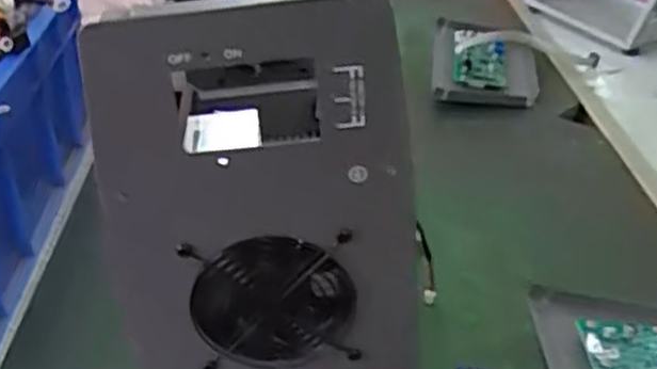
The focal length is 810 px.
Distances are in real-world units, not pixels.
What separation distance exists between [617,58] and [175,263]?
0.814 metres

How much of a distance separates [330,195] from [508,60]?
581 mm

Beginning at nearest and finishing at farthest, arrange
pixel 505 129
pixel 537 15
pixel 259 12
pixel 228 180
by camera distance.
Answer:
pixel 259 12, pixel 228 180, pixel 505 129, pixel 537 15

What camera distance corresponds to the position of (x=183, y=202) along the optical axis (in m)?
0.518

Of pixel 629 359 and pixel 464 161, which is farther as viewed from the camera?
pixel 464 161

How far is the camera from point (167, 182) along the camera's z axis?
509 millimetres

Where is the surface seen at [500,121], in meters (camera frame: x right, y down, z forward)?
(0.201, -0.075, 0.965)

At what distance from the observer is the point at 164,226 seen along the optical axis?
52.5 centimetres

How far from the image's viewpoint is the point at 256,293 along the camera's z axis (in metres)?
0.560

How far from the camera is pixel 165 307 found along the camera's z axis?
57.0 cm

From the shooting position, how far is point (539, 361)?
0.617m

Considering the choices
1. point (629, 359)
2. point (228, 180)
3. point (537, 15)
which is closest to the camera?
point (228, 180)

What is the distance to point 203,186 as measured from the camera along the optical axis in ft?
1.667

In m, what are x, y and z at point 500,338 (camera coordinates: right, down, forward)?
(0.145, 0.131, 0.702)

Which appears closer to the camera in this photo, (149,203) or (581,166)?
(149,203)

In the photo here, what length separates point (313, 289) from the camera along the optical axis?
0.560m

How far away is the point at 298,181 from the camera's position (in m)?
0.506

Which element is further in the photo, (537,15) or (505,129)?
(537,15)

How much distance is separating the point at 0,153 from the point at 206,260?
29.3 centimetres

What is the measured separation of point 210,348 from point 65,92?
48.7 cm

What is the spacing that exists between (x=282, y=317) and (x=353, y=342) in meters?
0.059

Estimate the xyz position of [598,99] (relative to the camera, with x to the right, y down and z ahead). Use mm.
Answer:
(342, -108, 1057)

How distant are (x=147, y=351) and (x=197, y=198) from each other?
0.505ft
